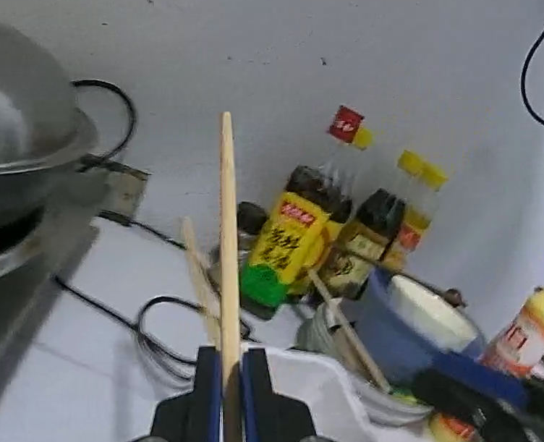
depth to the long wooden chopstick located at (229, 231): 16.0 cm
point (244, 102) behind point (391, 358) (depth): 11.6 cm
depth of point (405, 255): 60.3 cm
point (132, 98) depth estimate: 53.1 cm
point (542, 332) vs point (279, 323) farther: Point (279, 323)
